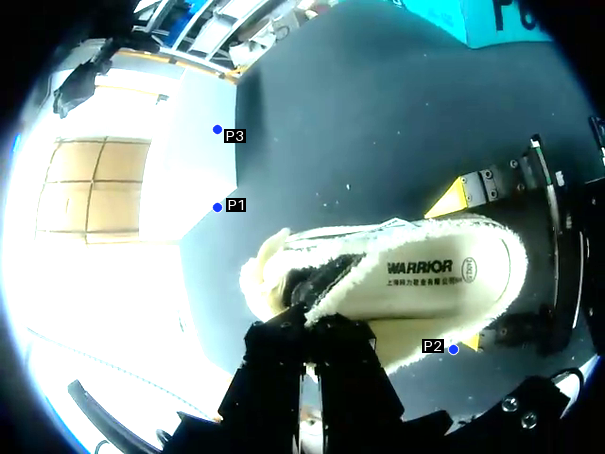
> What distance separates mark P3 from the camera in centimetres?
Around 30.3 cm.
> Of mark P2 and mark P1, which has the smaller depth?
Mark P2.
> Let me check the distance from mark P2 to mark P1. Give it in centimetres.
Around 41.7 cm.
